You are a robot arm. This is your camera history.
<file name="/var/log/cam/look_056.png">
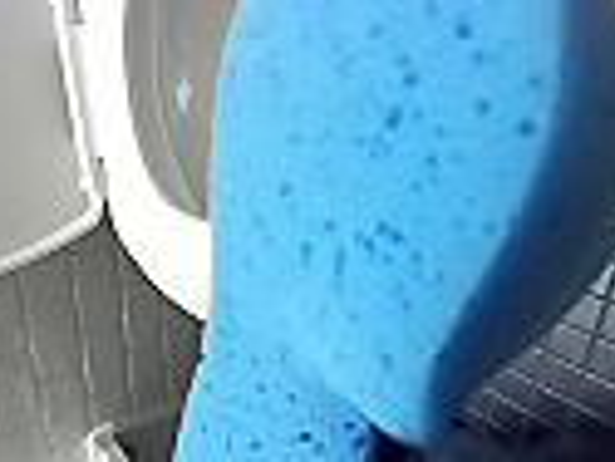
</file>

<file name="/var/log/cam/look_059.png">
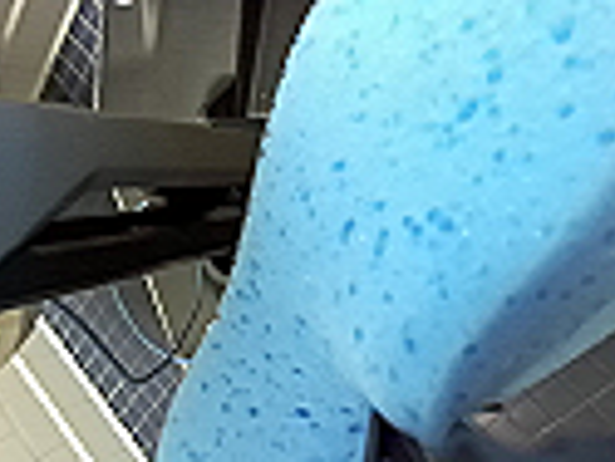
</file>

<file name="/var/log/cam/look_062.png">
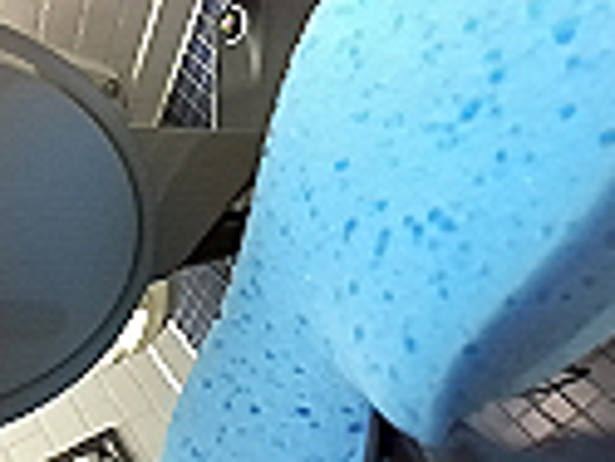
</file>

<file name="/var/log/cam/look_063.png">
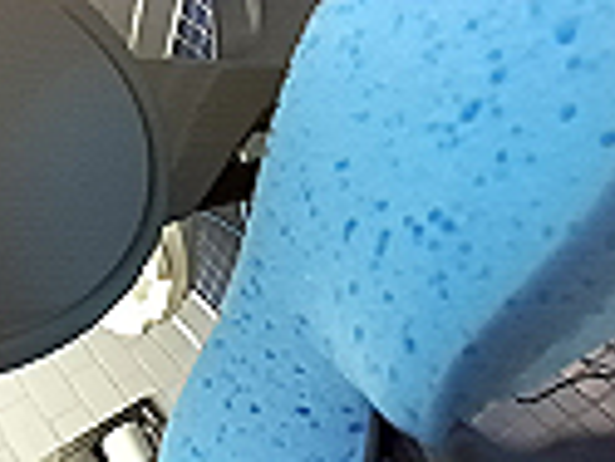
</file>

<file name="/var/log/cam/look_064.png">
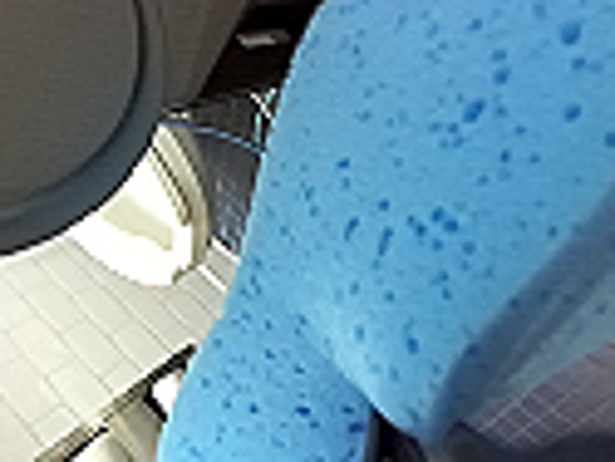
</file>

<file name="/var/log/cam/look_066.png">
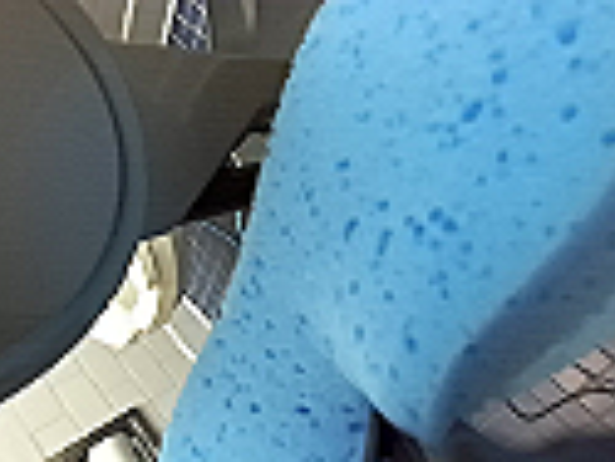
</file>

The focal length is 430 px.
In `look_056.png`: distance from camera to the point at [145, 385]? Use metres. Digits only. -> 0.975
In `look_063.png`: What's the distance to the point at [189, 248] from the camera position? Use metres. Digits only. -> 0.681
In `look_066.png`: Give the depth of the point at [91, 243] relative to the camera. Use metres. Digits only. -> 0.127
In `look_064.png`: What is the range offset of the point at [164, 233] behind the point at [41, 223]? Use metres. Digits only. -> 0.643
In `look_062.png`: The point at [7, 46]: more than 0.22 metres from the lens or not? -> No
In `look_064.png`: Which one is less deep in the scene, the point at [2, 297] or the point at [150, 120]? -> point at [150, 120]
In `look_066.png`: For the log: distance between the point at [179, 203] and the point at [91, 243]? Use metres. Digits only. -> 0.062
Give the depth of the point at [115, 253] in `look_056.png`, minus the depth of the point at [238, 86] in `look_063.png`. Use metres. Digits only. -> 0.612
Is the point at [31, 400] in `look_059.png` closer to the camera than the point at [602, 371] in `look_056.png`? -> No
